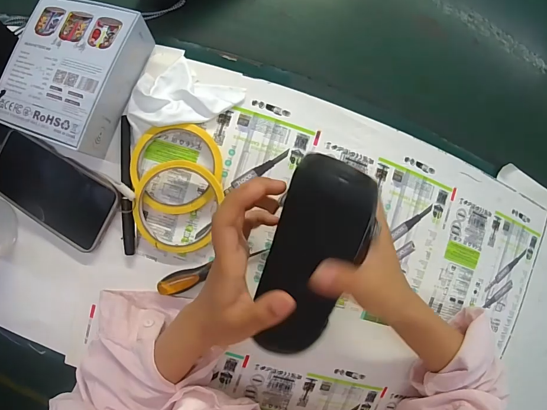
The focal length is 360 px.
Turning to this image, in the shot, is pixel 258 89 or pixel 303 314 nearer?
pixel 303 314

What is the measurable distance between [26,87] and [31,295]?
234 mm

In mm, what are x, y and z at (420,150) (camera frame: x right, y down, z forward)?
(170, -64, 390)

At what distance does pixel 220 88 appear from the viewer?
36.4 cm

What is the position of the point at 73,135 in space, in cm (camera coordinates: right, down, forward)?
(-17.3, -6.4, 27.9)

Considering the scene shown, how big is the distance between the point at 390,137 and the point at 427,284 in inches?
6.88

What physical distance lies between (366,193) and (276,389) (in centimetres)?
25.6

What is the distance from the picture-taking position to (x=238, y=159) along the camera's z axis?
0.371 m

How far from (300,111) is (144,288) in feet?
0.812

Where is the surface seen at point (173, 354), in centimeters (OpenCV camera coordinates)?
(-8.5, 12.9, 28.6)

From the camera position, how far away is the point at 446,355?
313 mm

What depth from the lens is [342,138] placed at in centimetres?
38.2

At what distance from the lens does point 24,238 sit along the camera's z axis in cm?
34.0

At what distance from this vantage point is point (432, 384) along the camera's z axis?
1.092 ft

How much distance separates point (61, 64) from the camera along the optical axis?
27.4 cm

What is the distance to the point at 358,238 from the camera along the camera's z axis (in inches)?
9.85

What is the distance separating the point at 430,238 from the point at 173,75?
0.337 metres

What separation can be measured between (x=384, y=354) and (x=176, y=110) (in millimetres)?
358

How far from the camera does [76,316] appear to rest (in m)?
0.345
